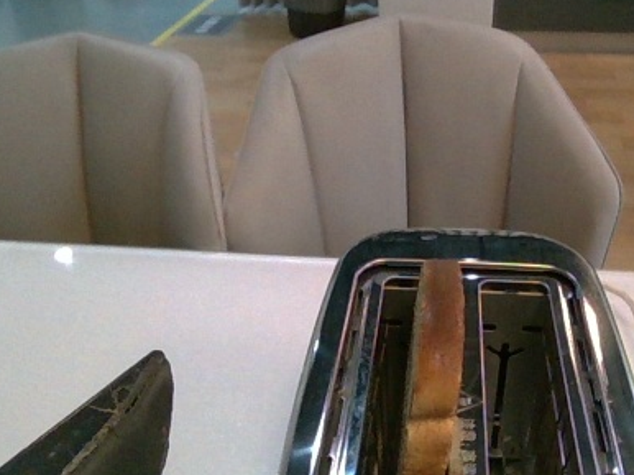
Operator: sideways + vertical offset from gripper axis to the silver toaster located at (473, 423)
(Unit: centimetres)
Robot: It's 2.9 centimetres right and 14.2 centimetres down in the gripper's frame.
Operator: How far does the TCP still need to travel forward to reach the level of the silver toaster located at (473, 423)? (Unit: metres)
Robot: 0.126 metres ahead.
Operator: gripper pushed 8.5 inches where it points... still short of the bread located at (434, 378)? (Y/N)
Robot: N
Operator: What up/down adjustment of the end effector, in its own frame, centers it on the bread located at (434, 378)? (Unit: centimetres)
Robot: The gripper's vertical error to the bread located at (434, 378), expressed in its own frame, is 11.4 centimetres down.
